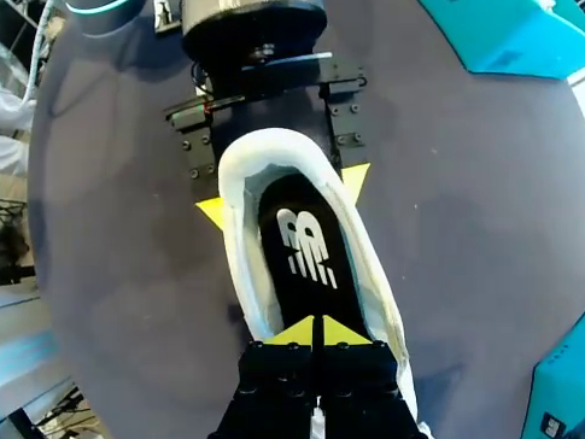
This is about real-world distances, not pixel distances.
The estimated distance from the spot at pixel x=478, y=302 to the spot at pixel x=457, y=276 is 4.3 cm.
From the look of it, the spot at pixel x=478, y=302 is 19.7 cm from the camera.
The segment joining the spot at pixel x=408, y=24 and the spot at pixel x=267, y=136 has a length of 28.0 cm.
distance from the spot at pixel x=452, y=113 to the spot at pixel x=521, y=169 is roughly 11.2 cm
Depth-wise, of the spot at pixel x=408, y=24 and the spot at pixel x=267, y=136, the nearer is the spot at pixel x=267, y=136.
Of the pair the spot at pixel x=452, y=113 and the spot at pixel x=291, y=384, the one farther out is the spot at pixel x=452, y=113.
